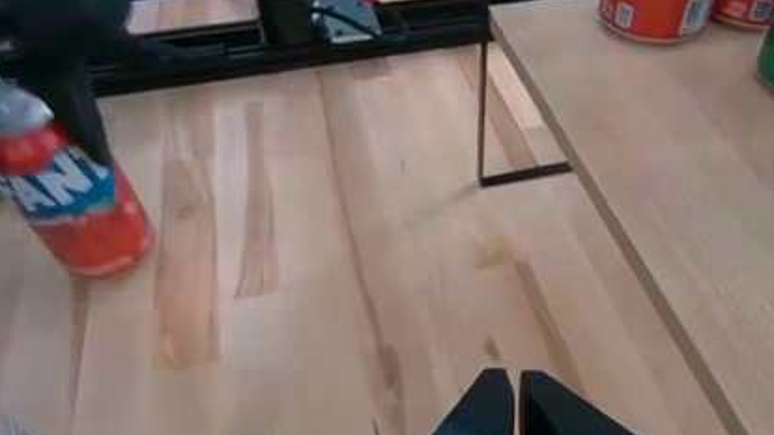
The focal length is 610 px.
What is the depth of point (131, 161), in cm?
51.1
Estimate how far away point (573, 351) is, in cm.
39.5
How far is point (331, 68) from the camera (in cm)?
60.1
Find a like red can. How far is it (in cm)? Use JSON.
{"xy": [71, 196], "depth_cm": 36.0}
